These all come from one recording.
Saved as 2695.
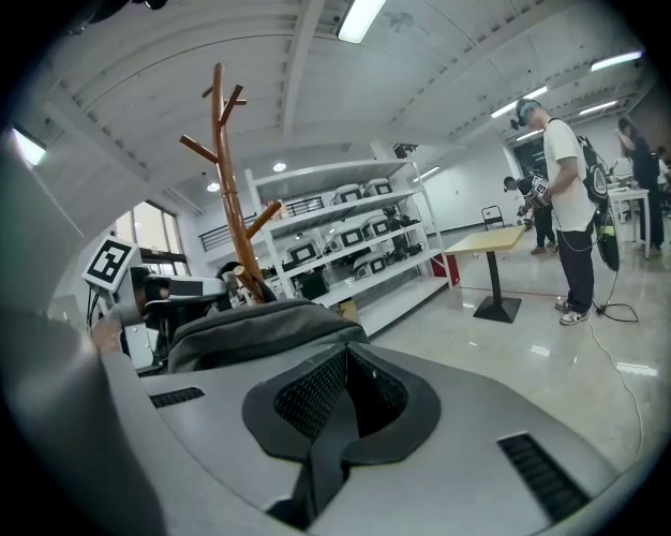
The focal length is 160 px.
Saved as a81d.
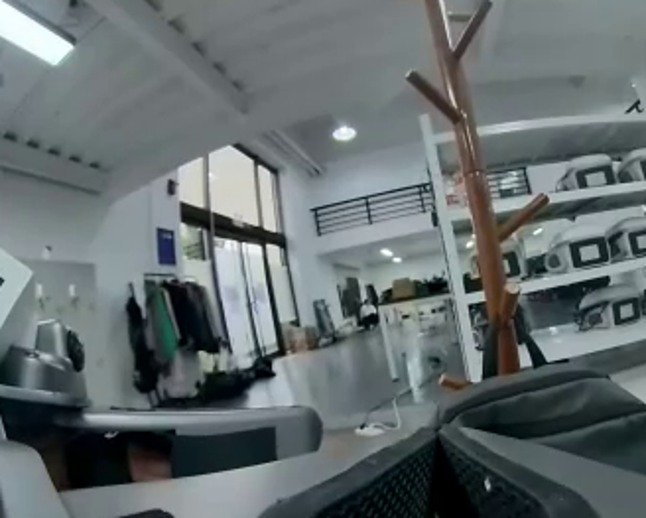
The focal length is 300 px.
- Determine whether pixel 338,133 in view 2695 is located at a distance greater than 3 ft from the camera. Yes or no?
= yes
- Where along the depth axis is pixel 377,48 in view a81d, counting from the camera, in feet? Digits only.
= 6.5
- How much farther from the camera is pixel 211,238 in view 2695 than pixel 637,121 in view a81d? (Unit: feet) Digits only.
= 16.2
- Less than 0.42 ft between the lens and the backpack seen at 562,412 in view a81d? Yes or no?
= no
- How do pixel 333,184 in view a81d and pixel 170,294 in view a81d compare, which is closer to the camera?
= pixel 170,294 in view a81d
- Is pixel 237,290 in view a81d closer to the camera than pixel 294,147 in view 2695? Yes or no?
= no
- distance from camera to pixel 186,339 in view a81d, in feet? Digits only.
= 10.9
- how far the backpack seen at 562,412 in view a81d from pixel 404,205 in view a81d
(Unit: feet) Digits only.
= 24.8
